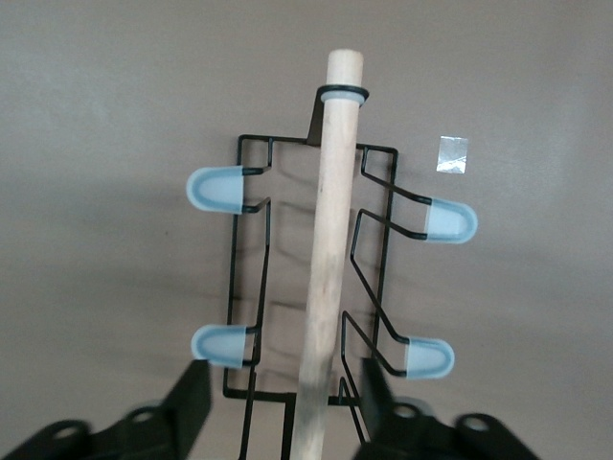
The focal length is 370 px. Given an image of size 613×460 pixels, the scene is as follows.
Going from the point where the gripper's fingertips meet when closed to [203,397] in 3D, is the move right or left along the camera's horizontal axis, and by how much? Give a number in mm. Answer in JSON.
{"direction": "left", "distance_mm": 32}

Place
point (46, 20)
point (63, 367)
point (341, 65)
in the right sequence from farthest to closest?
point (63, 367) → point (46, 20) → point (341, 65)

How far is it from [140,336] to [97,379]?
0.06 meters

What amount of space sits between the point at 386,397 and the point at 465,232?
3.44 inches

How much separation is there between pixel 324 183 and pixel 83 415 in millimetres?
337

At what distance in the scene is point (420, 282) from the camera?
326 millimetres

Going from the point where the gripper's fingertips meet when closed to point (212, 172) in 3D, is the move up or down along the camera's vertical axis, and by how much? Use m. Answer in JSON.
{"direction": "up", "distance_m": 0.089}

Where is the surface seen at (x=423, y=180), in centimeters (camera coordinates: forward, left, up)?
(31.6, -9.8, 4.6)

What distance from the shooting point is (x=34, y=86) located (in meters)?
0.30

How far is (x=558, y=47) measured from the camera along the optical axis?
1.005 feet

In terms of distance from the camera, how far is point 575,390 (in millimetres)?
341

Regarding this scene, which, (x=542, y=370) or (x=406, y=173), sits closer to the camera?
(x=406, y=173)

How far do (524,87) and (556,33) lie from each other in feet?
0.16

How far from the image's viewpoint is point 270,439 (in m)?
0.34

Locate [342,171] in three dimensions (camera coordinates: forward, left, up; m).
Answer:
(0.141, -0.012, 0.024)

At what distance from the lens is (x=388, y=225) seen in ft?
1.04

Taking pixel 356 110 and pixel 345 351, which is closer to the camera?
pixel 356 110

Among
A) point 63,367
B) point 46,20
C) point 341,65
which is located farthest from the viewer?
point 63,367

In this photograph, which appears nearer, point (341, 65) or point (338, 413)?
point (341, 65)

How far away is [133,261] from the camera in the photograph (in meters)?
0.32

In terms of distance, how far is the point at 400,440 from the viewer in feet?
0.32

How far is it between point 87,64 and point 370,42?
0.23 metres

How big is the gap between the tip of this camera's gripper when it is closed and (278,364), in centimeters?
17.7

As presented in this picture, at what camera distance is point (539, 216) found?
0.32 m

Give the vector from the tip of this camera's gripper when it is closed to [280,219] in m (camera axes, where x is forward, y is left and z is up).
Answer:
(0.153, 0.015, 0.074)

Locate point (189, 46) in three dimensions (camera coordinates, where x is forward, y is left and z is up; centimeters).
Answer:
(30.0, 9.8, 15.3)

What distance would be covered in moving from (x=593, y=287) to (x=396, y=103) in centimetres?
24.3
